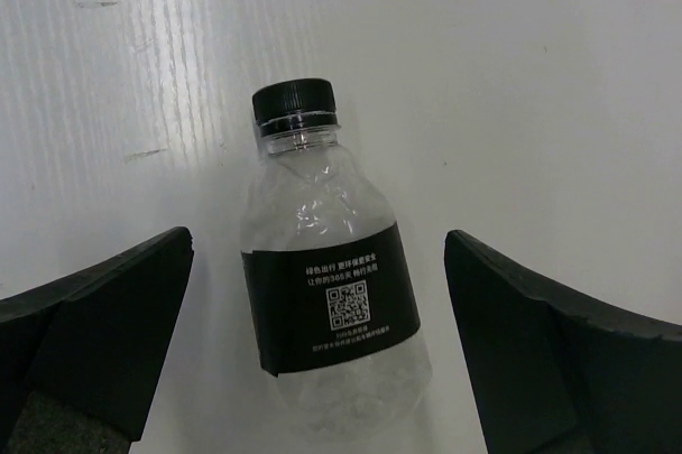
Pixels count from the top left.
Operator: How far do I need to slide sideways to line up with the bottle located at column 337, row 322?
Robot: right 0.007 metres
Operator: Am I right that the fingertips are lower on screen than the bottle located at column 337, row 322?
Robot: no
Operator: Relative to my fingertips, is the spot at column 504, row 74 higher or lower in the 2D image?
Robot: higher
